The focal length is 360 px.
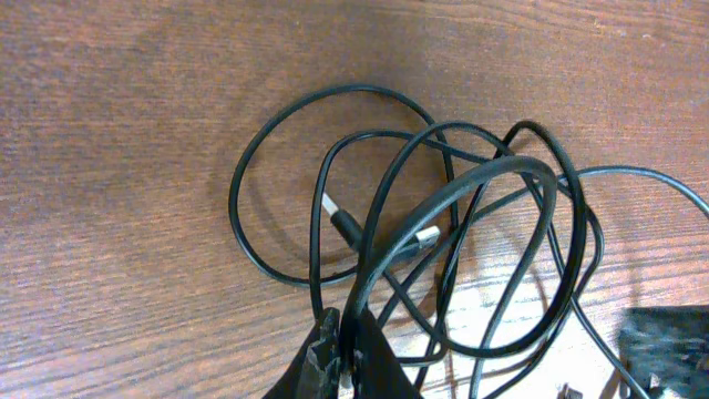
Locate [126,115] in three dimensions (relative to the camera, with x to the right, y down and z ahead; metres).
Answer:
(-0.087, -0.032, 0.135)

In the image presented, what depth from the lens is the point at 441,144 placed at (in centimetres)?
17.9

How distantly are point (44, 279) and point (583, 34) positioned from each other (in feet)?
0.977

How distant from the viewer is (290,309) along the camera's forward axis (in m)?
0.156

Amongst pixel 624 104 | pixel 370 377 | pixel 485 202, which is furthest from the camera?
pixel 624 104

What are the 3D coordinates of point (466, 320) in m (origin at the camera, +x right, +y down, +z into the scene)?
(0.059, 0.063, 0.188)

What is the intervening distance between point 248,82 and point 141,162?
5.3cm

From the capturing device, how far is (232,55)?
0.148 metres

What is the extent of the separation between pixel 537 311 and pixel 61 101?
0.805 feet

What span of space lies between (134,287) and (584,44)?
0.897ft

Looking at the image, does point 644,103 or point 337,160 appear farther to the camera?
point 644,103

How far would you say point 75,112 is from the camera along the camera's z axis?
0.129 metres

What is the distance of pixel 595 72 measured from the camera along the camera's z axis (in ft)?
0.732

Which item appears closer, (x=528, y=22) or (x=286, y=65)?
(x=286, y=65)

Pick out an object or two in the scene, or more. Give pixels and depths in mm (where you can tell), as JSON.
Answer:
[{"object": "cables", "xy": [443, 223]}, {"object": "table", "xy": [134, 166], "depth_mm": 136}]

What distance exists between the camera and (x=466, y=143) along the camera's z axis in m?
0.189

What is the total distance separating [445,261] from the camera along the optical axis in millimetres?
184

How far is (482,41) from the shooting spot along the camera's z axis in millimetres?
193
